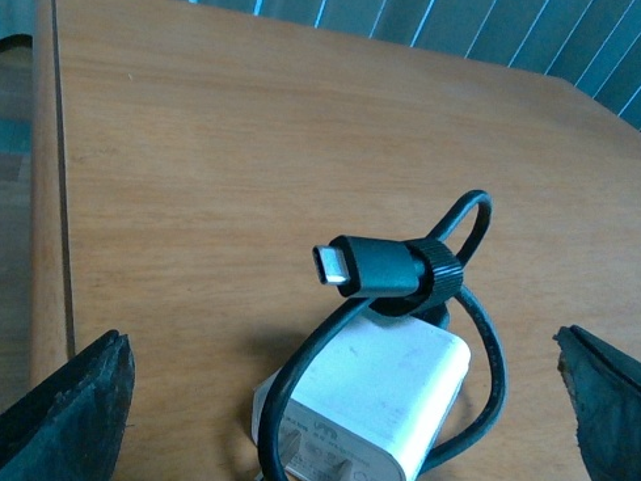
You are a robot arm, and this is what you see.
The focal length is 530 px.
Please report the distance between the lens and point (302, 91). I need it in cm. 34.8
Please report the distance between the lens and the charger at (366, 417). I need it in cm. 12.0
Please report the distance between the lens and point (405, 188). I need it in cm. 28.4
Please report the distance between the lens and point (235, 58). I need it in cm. 35.6
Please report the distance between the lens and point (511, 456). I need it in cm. 16.3
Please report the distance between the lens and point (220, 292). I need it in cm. 17.4
